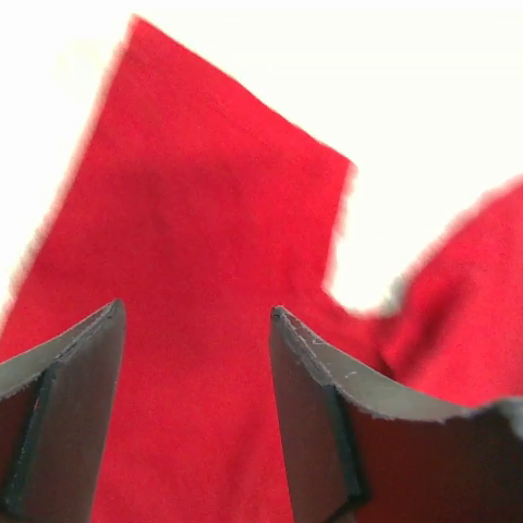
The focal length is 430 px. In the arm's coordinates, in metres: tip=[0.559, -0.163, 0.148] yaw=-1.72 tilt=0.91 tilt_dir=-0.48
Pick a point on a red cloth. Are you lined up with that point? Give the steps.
Red cloth: pixel (198, 211)
Going straight down, the gripper lands at: (128, 285)
Gap right in the picture ~ 0.045 m
Gap up in the picture ~ 0.046 m
Picture right, in the arm's axes = (cos(yaw), sin(yaw)) = (cos(-1.72), sin(-1.72)) = (-0.149, -0.989)
Picture up, in the arm's axes = (-sin(yaw), cos(yaw)) = (0.989, -0.149)
Move = gap right * picture right + gap up * picture up = 0.045 * (-0.149, -0.989) + 0.046 * (0.989, -0.149) = (0.039, -0.051) m
Target = tip + move = (0.559, -0.163) + (0.039, -0.051) = (0.598, -0.214) m
Length of the move = sqrt(0.039**2 + (-0.051)**2) = 0.064 m
Lined up (within 0.02 m)? 0.064 >= 0.02, so no
